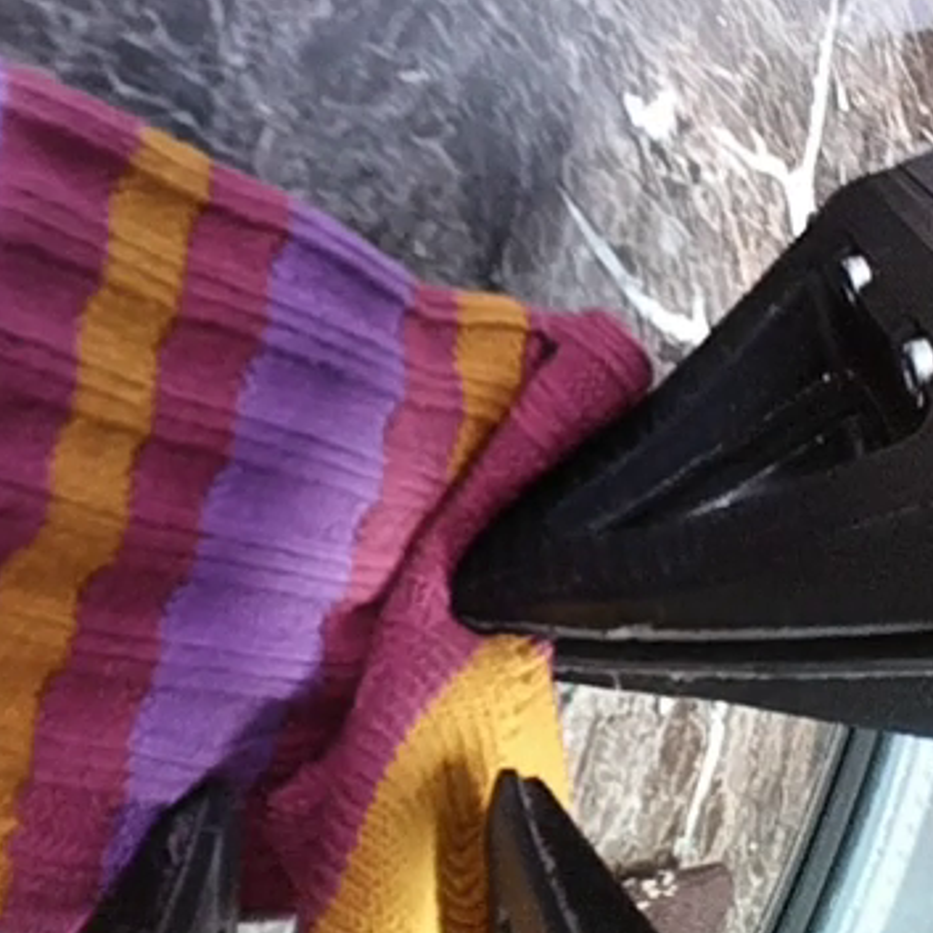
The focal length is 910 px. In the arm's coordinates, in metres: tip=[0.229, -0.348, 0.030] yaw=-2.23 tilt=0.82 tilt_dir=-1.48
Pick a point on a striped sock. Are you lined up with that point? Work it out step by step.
Striped sock: at (46, 498)
Going straight down, the gripper lands at: (359, 815)
Offset right in the image ≈ -0.029 m
Offset up in the image ≈ 0.037 m
Image right, in the arm's axes = (cos(yaw), sin(yaw)) = (cos(-2.23), sin(-2.23)) = (-0.612, -0.790)
Image up, in the arm's axes = (-sin(yaw), cos(yaw)) = (0.790, -0.612)
Move = offset right × image right + offset up × image up = -0.029 × (-0.612, -0.790) + 0.037 × (0.790, -0.612) = (0.047, 0.000) m
Goal = tip + move = (0.229, -0.348) + (0.047, 0.000) = (0.276, -0.348) m
Length of the move = √(0.047² + 0.000²) = 0.047 m
Lined up (within 0.02 m)? 0.047 ≥ 0.02, so no
